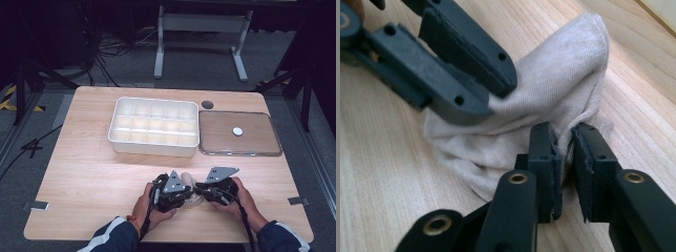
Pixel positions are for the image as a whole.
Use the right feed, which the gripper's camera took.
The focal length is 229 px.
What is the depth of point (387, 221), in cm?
10.2
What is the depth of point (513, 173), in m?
0.067
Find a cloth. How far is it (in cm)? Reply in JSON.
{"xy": [556, 79], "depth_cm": 8.1}
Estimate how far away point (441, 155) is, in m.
0.114
